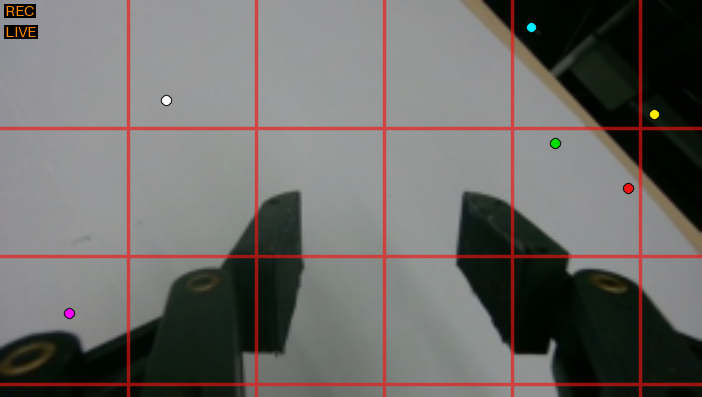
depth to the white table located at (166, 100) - 0.18 meters.
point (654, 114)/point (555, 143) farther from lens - Point (654, 114).
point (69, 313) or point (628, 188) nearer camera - Point (69, 313).
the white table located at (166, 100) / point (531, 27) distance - 1.89 meters.
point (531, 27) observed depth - 1.64 meters.
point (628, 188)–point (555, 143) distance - 0.08 meters.
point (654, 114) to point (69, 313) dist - 1.26 meters.
